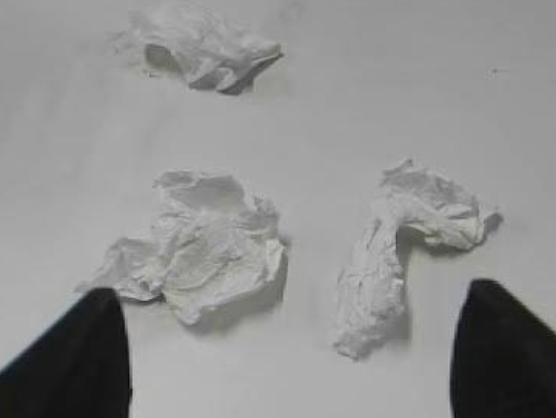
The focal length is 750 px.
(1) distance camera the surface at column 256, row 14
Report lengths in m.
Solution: 0.515 meters
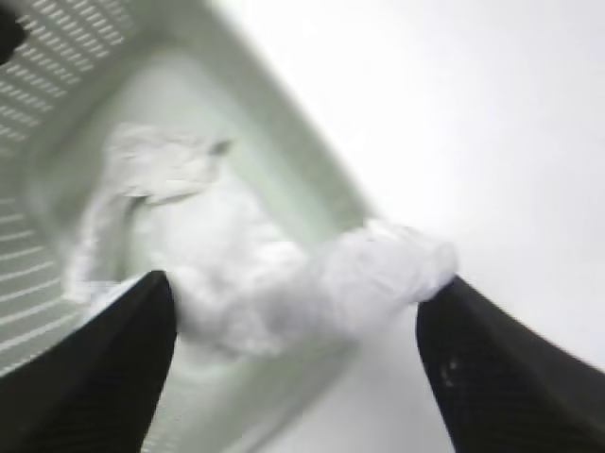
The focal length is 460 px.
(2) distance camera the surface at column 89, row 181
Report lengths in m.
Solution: 0.312 meters
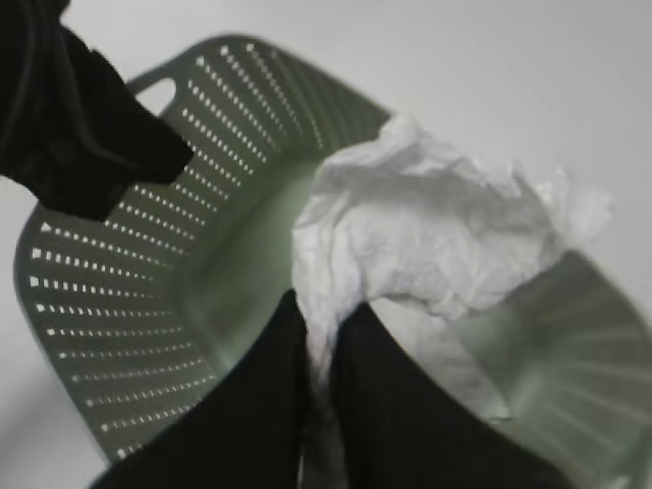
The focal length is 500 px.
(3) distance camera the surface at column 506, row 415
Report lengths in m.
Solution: 0.244 meters
